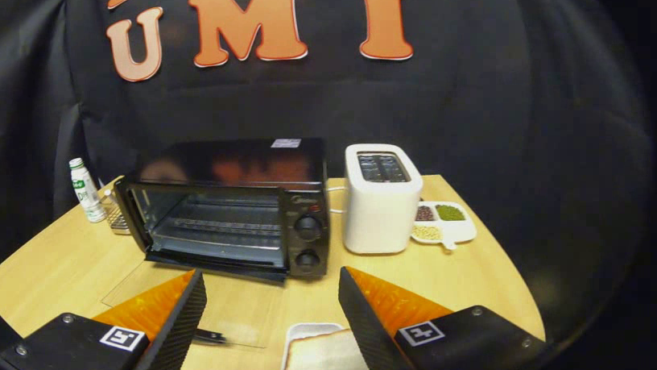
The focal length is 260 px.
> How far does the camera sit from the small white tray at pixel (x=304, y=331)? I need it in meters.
about 0.297 m
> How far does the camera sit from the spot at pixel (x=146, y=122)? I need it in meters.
about 0.717 m
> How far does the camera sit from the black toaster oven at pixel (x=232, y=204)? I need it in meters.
about 0.487 m
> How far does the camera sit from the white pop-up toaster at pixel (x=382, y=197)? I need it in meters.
about 0.380 m
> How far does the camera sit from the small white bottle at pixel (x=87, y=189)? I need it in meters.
about 0.411 m
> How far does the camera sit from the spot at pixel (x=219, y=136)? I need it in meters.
about 0.736 m
